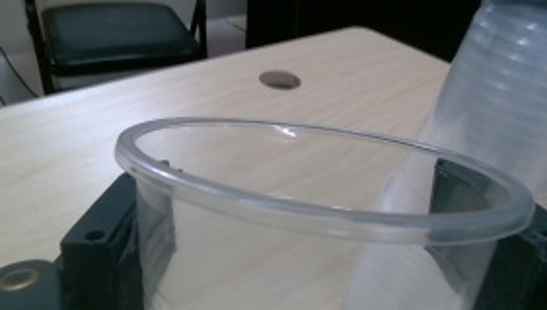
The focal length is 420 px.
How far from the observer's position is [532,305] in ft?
0.243

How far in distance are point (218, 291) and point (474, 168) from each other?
6.3cm

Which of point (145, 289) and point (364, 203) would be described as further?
point (364, 203)

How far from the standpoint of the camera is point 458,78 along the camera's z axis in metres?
0.157

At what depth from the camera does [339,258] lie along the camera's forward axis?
5.8cm

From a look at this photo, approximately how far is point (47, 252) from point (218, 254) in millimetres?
248

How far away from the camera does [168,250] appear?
6.6 centimetres

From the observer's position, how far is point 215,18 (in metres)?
1.967

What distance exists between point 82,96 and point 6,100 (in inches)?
44.13

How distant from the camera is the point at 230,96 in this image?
1.492ft

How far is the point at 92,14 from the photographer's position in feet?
3.955

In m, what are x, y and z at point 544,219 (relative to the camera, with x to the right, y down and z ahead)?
(0.051, 0.012, 0.080)

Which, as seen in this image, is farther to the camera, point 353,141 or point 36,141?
point 36,141

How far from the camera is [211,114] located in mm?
421

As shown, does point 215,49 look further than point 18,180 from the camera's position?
Yes

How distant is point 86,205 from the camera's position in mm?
300

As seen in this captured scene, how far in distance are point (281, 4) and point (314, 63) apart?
3.444ft

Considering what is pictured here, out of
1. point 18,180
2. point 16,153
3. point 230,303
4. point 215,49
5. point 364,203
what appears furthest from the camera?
point 215,49

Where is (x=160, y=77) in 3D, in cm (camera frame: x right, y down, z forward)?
(-12.7, -8.7, 47.2)

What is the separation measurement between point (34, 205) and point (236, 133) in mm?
241

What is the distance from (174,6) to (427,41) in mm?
906

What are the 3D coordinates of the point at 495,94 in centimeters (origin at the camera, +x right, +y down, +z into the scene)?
(7.6, -2.1, 14.7)

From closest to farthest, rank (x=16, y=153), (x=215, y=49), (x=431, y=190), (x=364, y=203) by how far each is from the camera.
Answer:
(x=431, y=190), (x=364, y=203), (x=16, y=153), (x=215, y=49)
